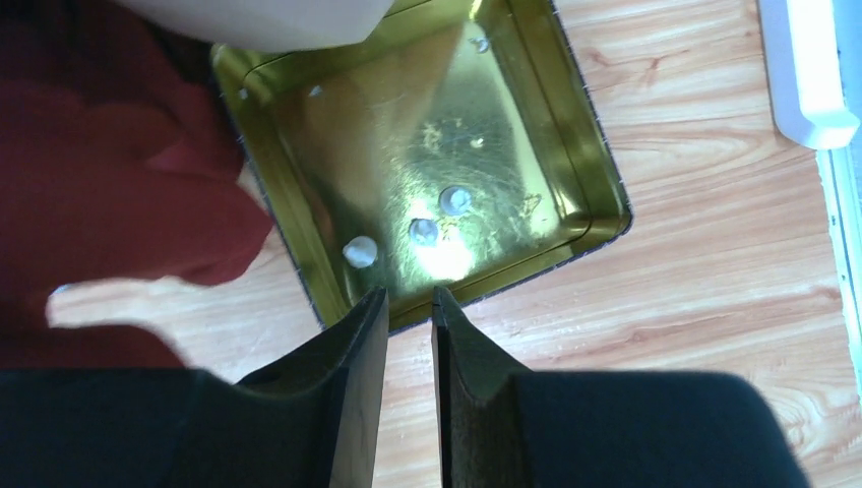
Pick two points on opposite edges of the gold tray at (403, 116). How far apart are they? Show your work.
Actual size ≈ 17.2 cm
Opposite edges: (269, 202), (582, 81)
Apparent size = sqrt((582 - 269)^2 + (202 - 81)^2) = 336 px
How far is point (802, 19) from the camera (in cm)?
26.7
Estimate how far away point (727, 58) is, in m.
0.283
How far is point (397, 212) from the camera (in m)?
0.266
